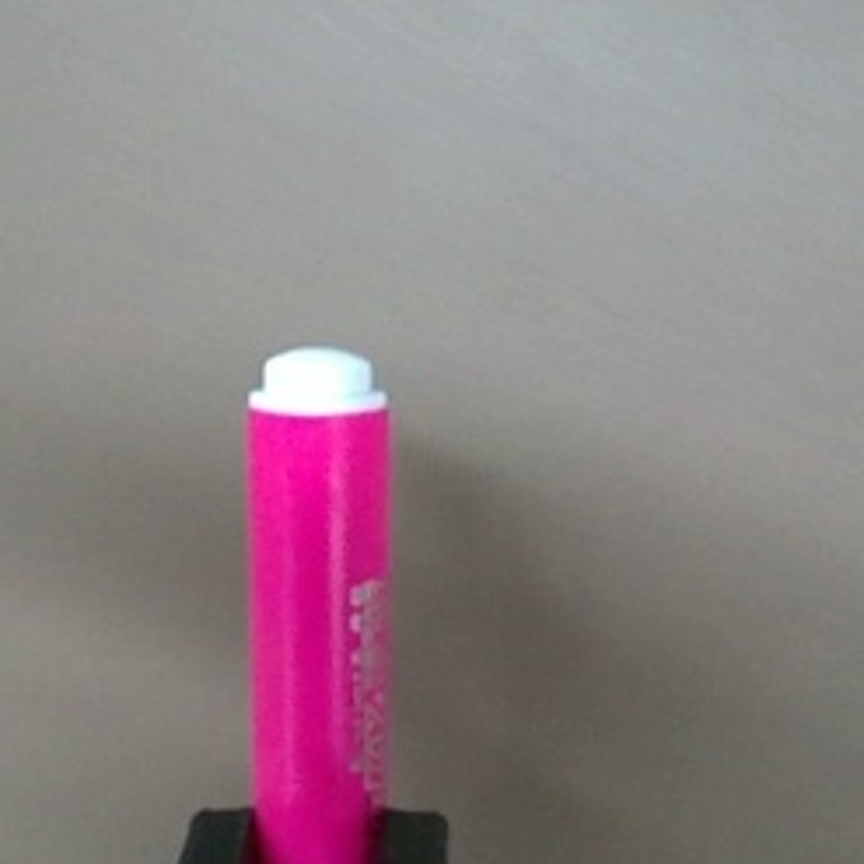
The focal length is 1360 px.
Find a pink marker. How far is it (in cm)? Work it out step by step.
Position in the image: (313, 617)
Endpoints: (253, 778), (386, 778)
Span in pixels = 386 - 253 = 133 px
True span ≈ 1.5 cm
Distance from the camera = focal length * true span / span in pixels = 1360 * 1.5 / 133 = 15.3 cm
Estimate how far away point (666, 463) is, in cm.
24.6
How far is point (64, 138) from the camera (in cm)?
24.9
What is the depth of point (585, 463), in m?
0.247
